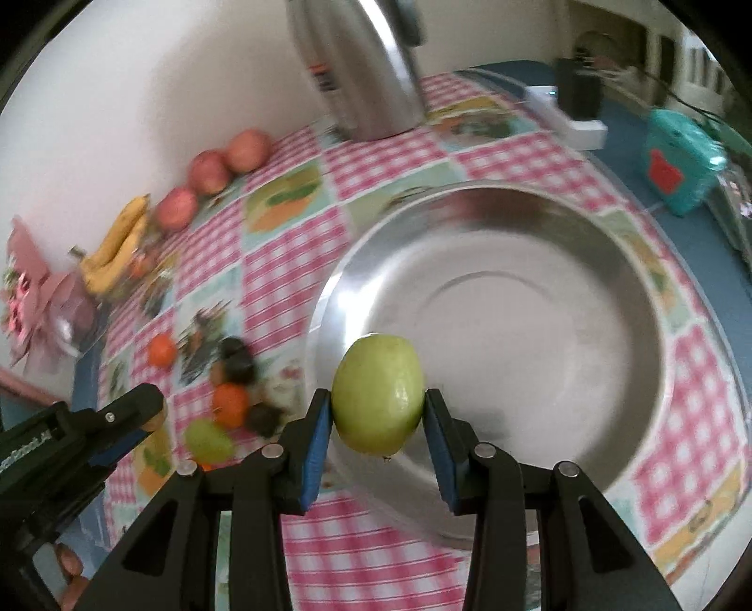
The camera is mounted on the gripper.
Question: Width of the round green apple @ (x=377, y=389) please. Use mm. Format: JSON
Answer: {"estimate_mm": 37}

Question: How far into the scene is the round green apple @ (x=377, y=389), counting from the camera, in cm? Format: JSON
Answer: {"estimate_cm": 10.7}

